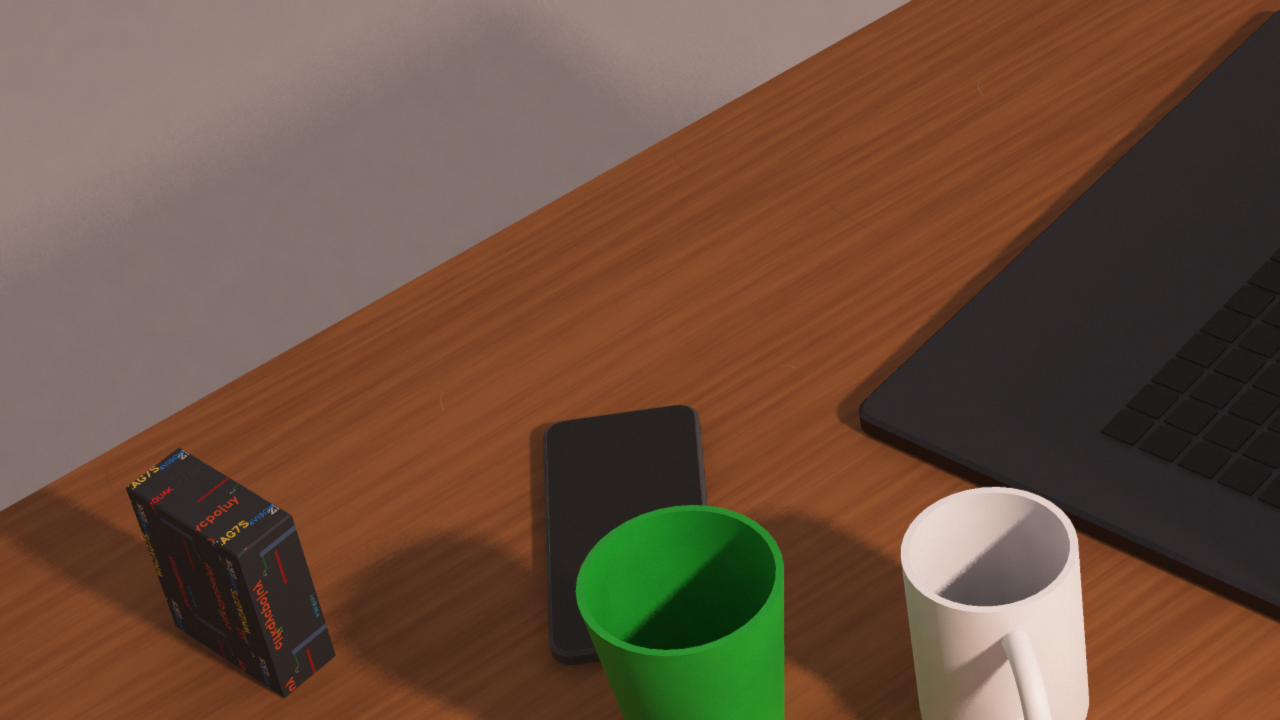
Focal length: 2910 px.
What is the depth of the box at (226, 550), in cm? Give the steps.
True size ≈ 10.4 cm
Edge pixels: (191, 455), (278, 693)
Size in the image = sqrt((278 - 191)^2 + (693 - 455)^2) = 253 px
Distance from the camera = focal length * true size / size in the image = 2910 * 10.4 / 253 = 119.6 cm
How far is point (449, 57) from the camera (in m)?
2.667
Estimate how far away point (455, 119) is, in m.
2.591
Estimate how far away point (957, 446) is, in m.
1.231
